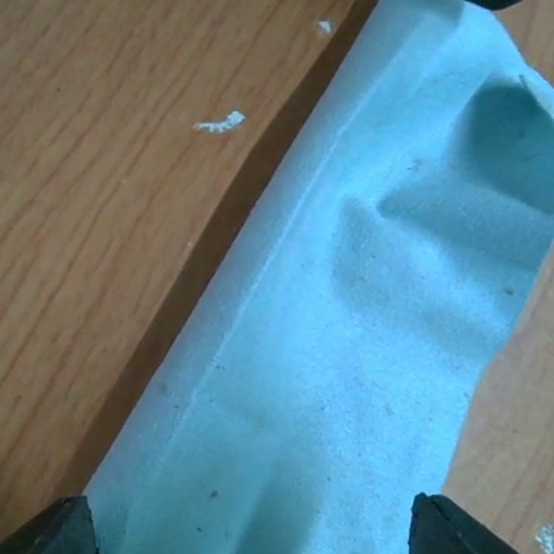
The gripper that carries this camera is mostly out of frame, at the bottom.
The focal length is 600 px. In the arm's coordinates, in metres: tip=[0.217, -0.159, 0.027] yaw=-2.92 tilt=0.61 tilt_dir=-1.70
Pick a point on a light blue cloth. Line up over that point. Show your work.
Light blue cloth: at (257, 483)
Spot straight below the gripper: (231, 515)
Offset right in the image ≈ 0.005 m
Offset up in the image ≈ 0.006 m
Image right, in the arm's axes = (cos(yaw), sin(yaw)) = (cos(-2.92), sin(-2.92)) = (-0.976, -0.220)
Image up, in the arm's axes = (-sin(yaw), cos(yaw)) = (0.220, -0.976)
Move = offset right × image right + offset up × image up = 0.005 × (-0.976, -0.220) + 0.006 × (0.220, -0.976) = (-0.004, -0.007) m
Goal = tip + move = (0.217, -0.159) + (-0.004, -0.007) = (0.213, -0.166) m
Length of the move = √((-0.004)² + (-0.007)²) = 0.008 m
Already lined up (within 0.02 m)? 0.008 < 0.02, so yes
